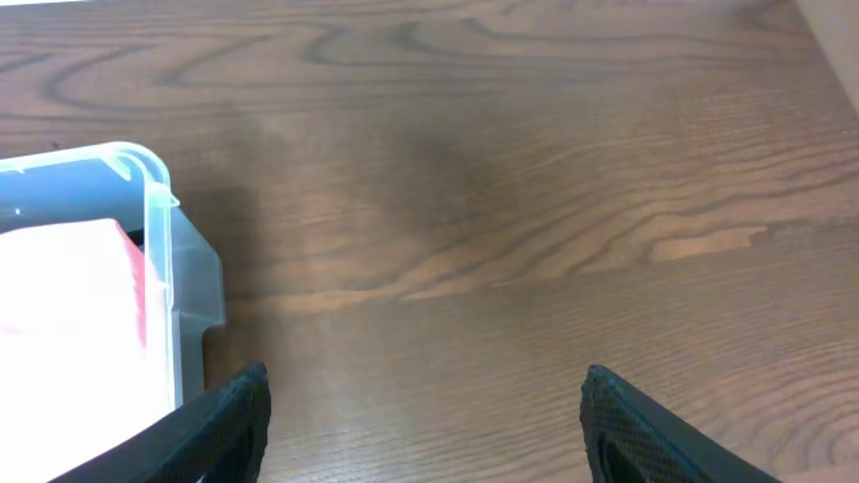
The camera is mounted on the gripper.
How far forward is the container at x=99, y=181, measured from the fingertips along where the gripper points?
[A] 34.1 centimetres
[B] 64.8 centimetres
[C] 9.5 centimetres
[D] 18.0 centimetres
[D]
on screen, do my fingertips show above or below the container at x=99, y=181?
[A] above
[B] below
[B]
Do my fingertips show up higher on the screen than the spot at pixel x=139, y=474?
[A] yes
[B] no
[A]
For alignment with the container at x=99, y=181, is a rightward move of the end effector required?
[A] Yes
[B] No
[B]
